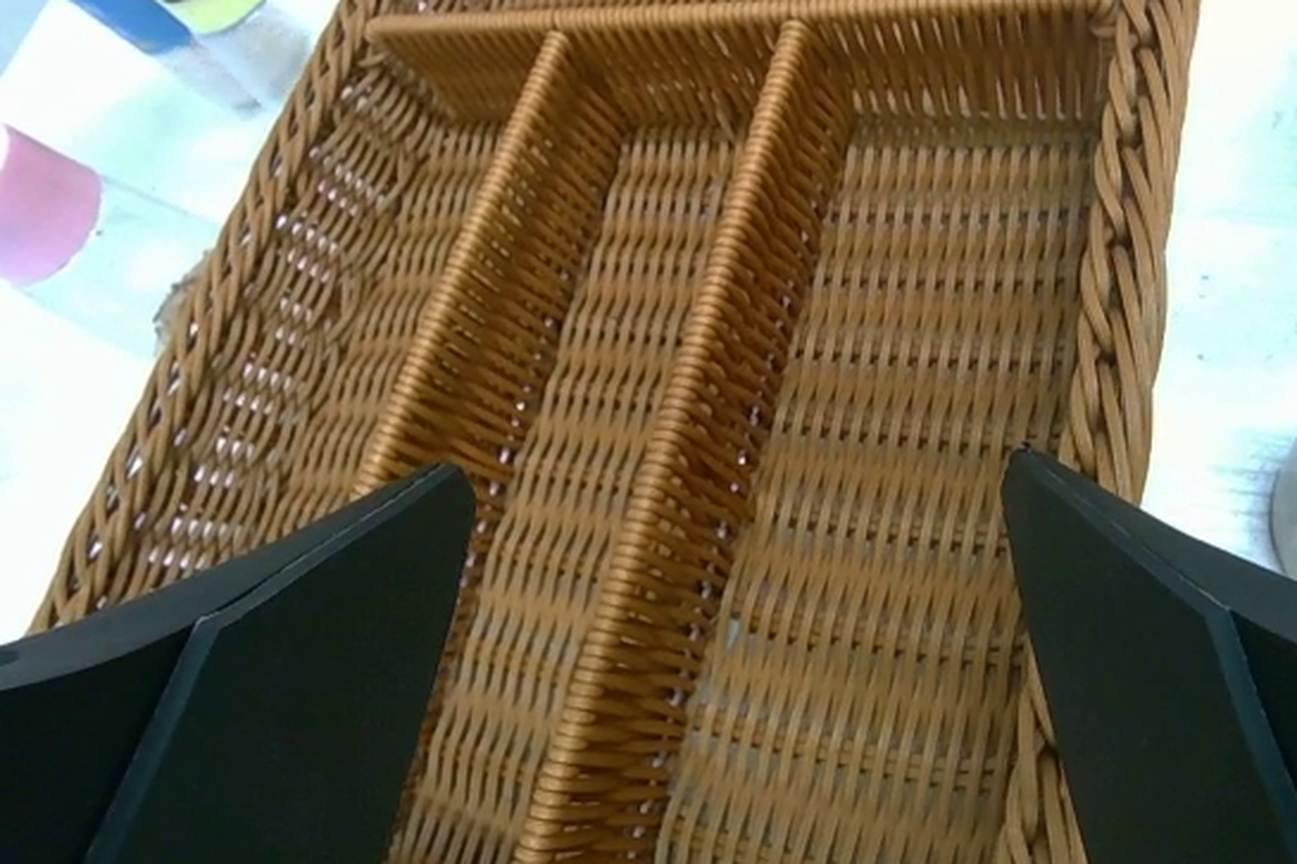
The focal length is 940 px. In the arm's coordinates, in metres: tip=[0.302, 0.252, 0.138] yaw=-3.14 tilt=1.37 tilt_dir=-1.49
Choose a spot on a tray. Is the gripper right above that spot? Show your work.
Tray: pixel (765, 177)
Spot straight below the gripper: (900, 614)
Gap right in the picture ≈ -0.016 m
Gap up in the picture ≈ 0.105 m
Picture right, in the arm's axes = (cos(yaw), sin(yaw)) = (cos(-3.14), sin(-3.14)) = (-1.000, -0.002)
Picture up, in the arm's axes = (-sin(yaw), cos(yaw)) = (0.002, -1.000)
Move = gap right × picture right + gap up × picture up = -0.016 × (-1.000, -0.002) + 0.105 × (0.002, -1.000) = (0.016, -0.105) m
Goal = tip + move = (0.302, 0.252) + (0.016, -0.105) = (0.318, 0.147) m
Distance to move = √(0.016² + (-0.105)²) = 0.106 m
Lined up (within 0.02 m)? 0.106 ≥ 0.02, so no
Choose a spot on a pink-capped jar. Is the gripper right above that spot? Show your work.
Pink-capped jar: pixel (98, 253)
Spot straight below the gripper: (900, 614)
Gap right in the picture ≈ -0.258 m
Gap up in the picture ≈ 0.131 m
Picture right, in the arm's axes = (cos(yaw), sin(yaw)) = (cos(-3.14), sin(-3.14)) = (-1.000, -0.002)
Picture up, in the arm's axes = (-sin(yaw), cos(yaw)) = (0.002, -1.000)
Move = gap right × picture right + gap up × picture up = -0.258 × (-1.000, -0.002) + 0.131 × (0.002, -1.000) = (0.258, -0.130) m
Goal = tip + move = (0.302, 0.252) + (0.258, -0.130) = (0.560, 0.122) m
Distance to move = √(0.258² + (-0.130)²) = 0.289 m
Lined up (within 0.02 m)? 0.289 ≥ 0.02, so no
